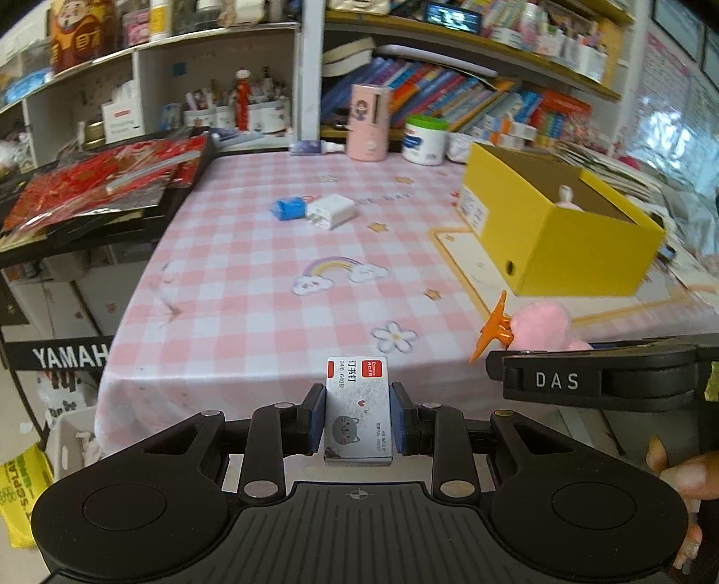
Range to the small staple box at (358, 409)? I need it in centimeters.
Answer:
13.9
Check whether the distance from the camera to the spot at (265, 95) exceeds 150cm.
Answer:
No.
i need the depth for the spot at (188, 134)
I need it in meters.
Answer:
0.531
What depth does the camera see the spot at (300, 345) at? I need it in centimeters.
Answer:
28.5
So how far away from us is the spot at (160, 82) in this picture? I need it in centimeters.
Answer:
63.1
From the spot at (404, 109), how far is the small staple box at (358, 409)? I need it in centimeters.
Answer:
81.5
